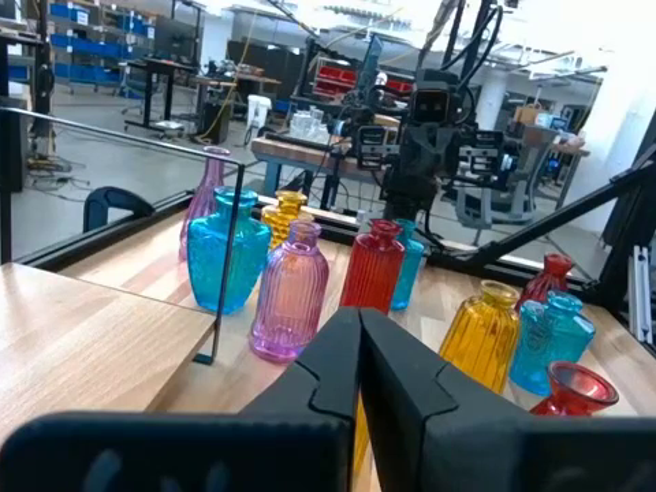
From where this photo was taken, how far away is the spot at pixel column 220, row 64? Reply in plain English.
The depth is 4.33 meters.
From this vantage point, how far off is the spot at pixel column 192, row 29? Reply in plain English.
Estimated at 4.37 meters.
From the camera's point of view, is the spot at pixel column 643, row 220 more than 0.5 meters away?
yes
